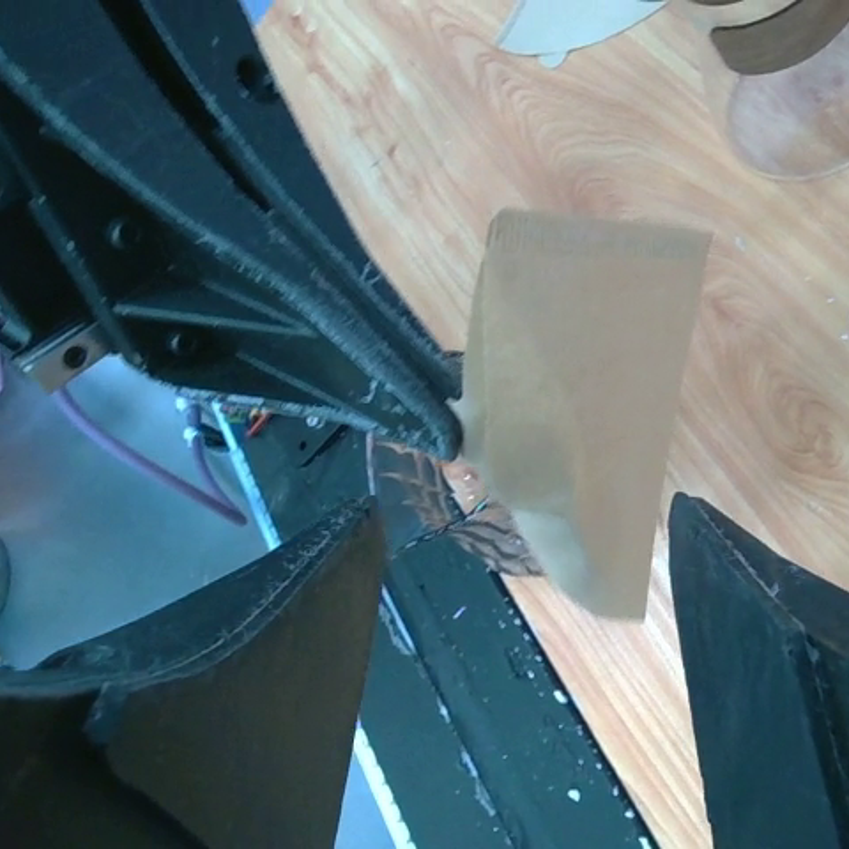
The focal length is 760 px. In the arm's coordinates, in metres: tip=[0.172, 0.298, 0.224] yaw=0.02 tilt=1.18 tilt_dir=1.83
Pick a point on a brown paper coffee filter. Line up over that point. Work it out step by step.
Brown paper coffee filter: at (588, 283)
Spot straight below the gripper: (523, 516)
Error right in the picture ≈ 0.024 m
Error up in the picture ≈ 0.042 m
Picture right, in the arm's axes = (cos(yaw), sin(yaw)) = (cos(0.02), sin(0.02)) = (1.000, 0.020)
Picture up, in the arm's axes = (-sin(yaw), cos(yaw)) = (-0.020, 1.000)
Move = error right × picture right + error up × picture up = 0.024 × (1.000, 0.020) + 0.042 × (-0.020, 1.000) = (0.023, 0.042) m
Goal = tip + move = (0.172, 0.298) + (0.023, 0.042) = (0.195, 0.340) m
Distance to move = √(0.023² + 0.042²) = 0.048 m
Lined up before the move (within 0.02 m)? 0.048 ≥ 0.02, so no
